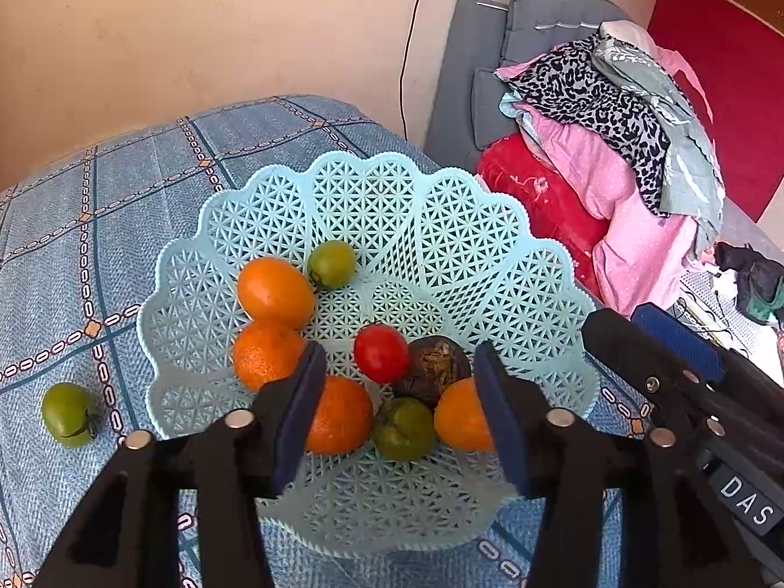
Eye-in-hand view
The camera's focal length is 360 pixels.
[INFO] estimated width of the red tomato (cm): 2
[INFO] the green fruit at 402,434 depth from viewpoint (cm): 14
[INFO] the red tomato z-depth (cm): 14
